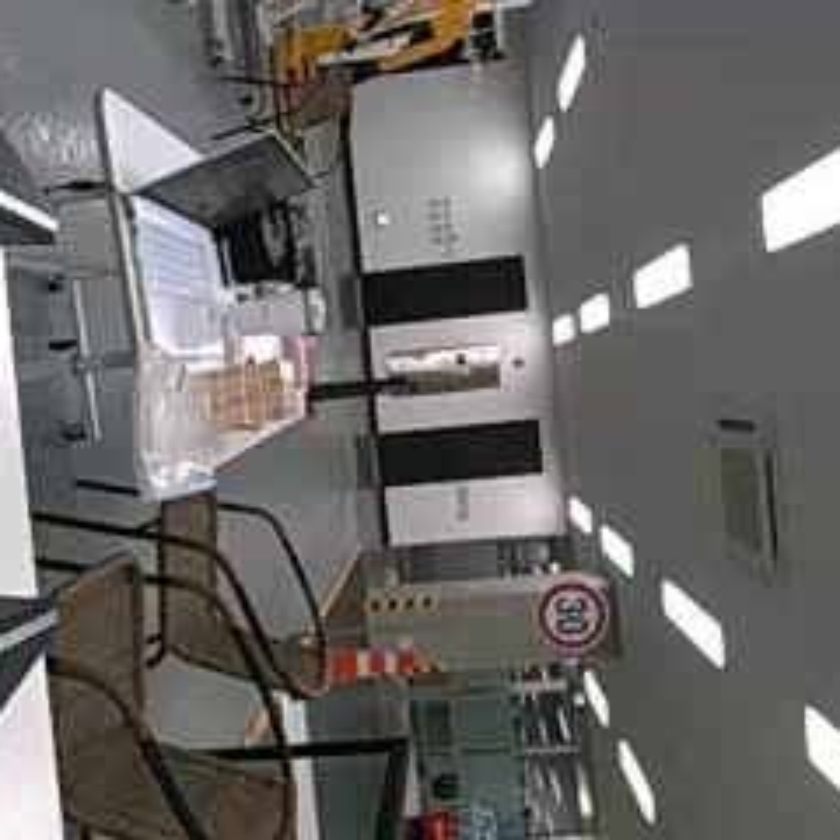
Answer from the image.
Prompt: Listing them right to left as the camera sees them, which should I name first, the round sign located at (575, 607) or the laptop located at (183, 208)?
Response: the round sign

Prompt: With a depth crop keeping only points closer than some threshold, which of the laptop located at (183, 208) or the round sign located at (575, 607) could be kept while the other is removed?
Response: the laptop

Prompt: If this photo were rotated 90 degrees counterclockwise, would the laptop located at (183, 208) be below or above the round sign located at (575, 607)?
Response: below

Prompt: First claim: the laptop located at (183, 208) is not nearer the camera than the round sign located at (575, 607). Second claim: the round sign located at (575, 607) is not nearer the camera than the laptop located at (183, 208). Which is mistaken, the first claim or the second claim?
Response: the first claim

